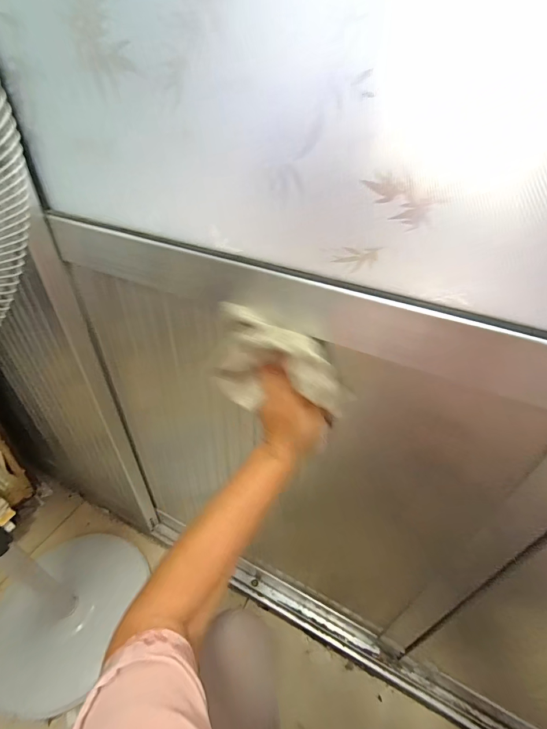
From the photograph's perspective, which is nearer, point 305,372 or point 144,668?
point 144,668

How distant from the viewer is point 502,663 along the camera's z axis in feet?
2.414

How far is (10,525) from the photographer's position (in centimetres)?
90.8

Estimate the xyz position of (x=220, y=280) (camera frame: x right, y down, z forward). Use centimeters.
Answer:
(-6.5, -10.3, 41.2)

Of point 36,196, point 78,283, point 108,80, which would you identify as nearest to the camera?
point 108,80

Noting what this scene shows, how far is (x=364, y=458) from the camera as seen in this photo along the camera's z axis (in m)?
0.929

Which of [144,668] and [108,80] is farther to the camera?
[108,80]

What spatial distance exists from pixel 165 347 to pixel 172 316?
0.223ft

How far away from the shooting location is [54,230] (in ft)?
1.603

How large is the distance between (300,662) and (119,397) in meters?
0.765

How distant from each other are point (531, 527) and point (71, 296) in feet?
3.147

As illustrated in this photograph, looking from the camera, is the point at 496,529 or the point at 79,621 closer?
the point at 496,529

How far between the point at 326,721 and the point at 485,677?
366 mm

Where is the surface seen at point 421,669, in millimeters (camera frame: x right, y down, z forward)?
(345, 710, 786)

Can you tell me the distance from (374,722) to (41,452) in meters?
1.132

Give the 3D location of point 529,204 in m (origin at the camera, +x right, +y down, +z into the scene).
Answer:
(0.229, -0.144, 0.302)

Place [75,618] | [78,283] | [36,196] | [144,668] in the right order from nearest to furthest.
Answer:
[144,668], [36,196], [78,283], [75,618]

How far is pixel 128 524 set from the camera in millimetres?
1053

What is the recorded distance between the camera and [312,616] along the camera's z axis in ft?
2.835

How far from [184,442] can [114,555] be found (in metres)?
0.532

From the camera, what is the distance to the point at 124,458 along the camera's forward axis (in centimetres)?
82.5

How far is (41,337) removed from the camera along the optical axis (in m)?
0.637

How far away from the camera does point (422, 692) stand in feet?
2.506
